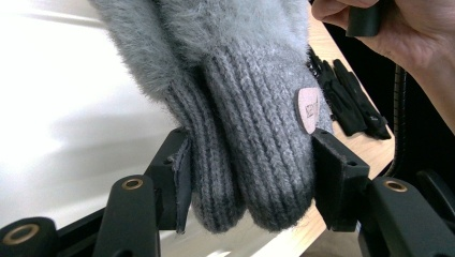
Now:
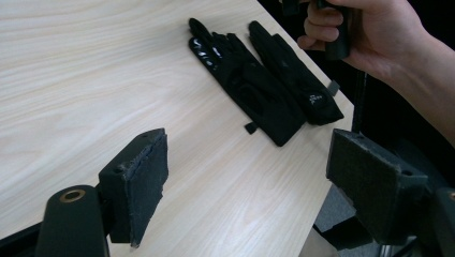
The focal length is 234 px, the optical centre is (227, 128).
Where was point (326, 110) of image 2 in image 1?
[380, 129]
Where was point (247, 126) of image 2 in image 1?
[331, 116]
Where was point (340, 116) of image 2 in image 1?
[388, 136]
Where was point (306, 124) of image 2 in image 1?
[364, 133]
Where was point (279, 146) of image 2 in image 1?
[347, 135]
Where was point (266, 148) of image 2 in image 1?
[340, 133]
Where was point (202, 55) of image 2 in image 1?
[310, 66]
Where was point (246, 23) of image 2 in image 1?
[332, 59]
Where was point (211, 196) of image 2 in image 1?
hidden
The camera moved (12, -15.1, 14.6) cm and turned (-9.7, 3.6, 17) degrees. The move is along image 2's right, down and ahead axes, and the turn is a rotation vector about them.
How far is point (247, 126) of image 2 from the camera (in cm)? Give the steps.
Match in image 1: (331, 116)
Lens distortion: small
Corrected for the turn = (331, 116) rotated by (9.7, -3.6, -17) degrees = (303, 49)
Disparity in y = 49 - 126 = -77 px
Pixels from centre = 49 - 128 = -79 px
Depth = (focal length * move down - pixels from centre * move ahead) / disparity = (234 * (-15.1) - (-79) * 14.6) / (-77) = (-3533.4 - (-1153.4)) / (-77) = -2380 / (-77) = 30.9 cm
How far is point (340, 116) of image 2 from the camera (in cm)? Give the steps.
Match in image 1: (388, 136)
Lens distortion: small
Corrected for the turn = (388, 136) rotated by (9.7, -3.6, -17) degrees = (361, 52)
Disparity in y = 52 - 116 = -64 px
Pixels from centre = 52 - 128 = -76 px
Depth = (focal length * move down - pixels from centre * move ahead) / disparity = (234 * (-15.1) - (-76) * 14.6) / (-64) = (-3533.4 - (-1109.6)) / (-64) = -2423.8 / (-64) = 37.9 cm
